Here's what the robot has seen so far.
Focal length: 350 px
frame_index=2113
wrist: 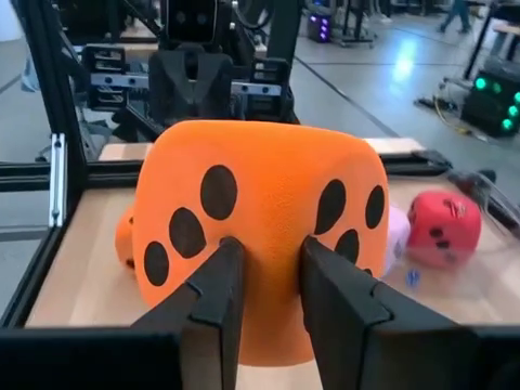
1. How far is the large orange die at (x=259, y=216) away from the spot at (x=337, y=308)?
About 1.4 in apart.
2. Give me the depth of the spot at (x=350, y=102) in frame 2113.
The depth is 143.9 in.
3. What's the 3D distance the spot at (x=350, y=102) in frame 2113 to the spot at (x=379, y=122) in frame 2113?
About 20.4 in apart.
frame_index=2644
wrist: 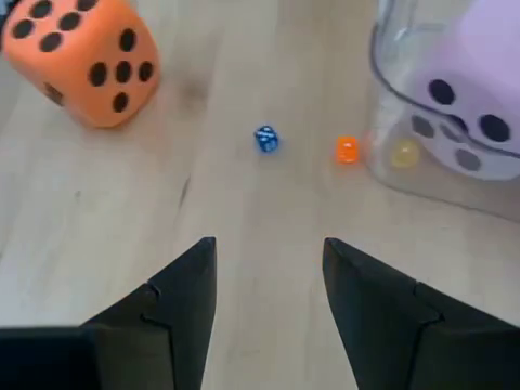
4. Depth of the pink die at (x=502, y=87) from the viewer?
Estimated at 6.8 in.
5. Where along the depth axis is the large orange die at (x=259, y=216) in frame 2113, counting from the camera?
Close to 3.9 in.
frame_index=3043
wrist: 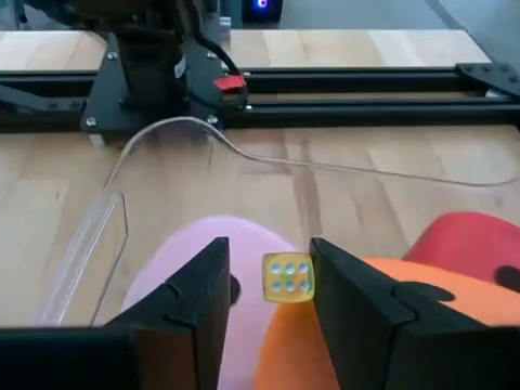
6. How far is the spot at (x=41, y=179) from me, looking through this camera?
Somewhere near 11.3 in.
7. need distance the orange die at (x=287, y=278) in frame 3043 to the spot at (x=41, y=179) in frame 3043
Looks like 10.7 in.
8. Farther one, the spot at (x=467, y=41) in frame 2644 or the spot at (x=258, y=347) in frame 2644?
The spot at (x=258, y=347) in frame 2644.
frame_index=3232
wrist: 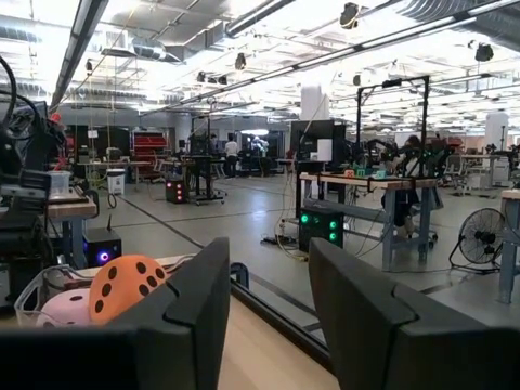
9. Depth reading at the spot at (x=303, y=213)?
The spot at (x=303, y=213) sits about 151.3 in away.
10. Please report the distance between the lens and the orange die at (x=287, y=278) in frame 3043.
About 3.9 in from the camera.
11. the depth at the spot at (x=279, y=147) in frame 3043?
I'd estimate 13.0 in.
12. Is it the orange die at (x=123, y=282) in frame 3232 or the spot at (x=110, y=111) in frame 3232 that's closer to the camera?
It's the orange die at (x=123, y=282) in frame 3232.
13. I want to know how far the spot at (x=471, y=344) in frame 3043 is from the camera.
1.7 in from the camera.
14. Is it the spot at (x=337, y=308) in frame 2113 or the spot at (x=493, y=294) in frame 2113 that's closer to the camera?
The spot at (x=337, y=308) in frame 2113 is nearer.
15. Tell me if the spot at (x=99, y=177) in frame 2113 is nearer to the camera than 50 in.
Yes.
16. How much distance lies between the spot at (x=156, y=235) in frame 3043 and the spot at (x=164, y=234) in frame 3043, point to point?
About 0.2 in.
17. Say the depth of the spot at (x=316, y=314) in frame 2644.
Close to 8.9 in.
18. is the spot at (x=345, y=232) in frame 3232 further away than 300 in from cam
No.
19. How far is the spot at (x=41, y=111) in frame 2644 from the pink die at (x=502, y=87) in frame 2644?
Estimated: 13.4 in.
